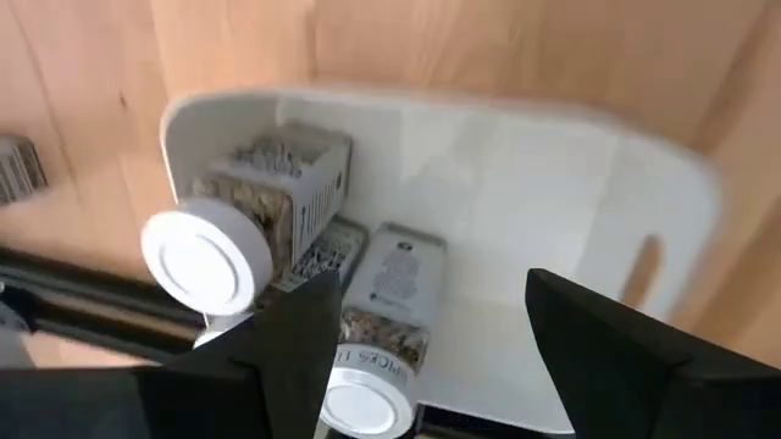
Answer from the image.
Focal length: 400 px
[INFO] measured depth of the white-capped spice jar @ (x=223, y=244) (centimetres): 12.9
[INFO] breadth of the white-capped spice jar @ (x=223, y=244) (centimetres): 5.2
